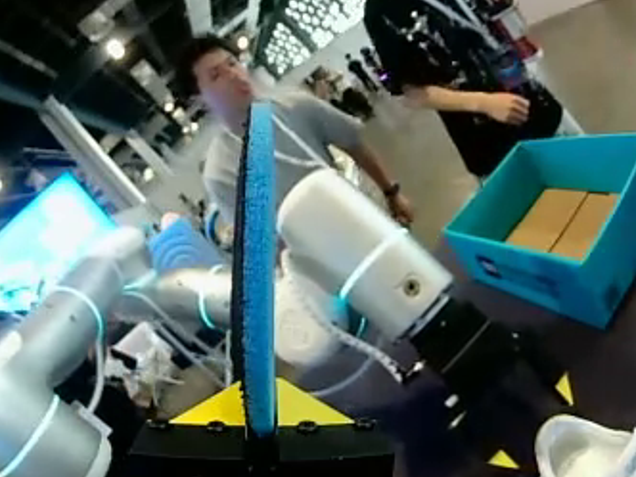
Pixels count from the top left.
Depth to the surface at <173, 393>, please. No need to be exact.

It's roughly 3.80m from the lens.

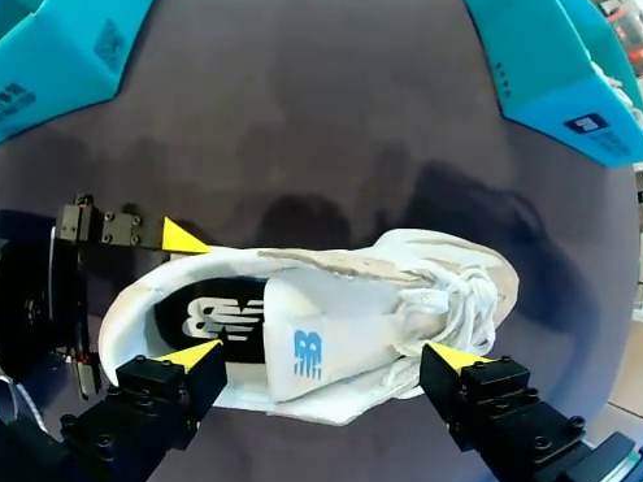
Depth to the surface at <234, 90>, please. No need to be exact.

It's roughly 0.20m from the lens.

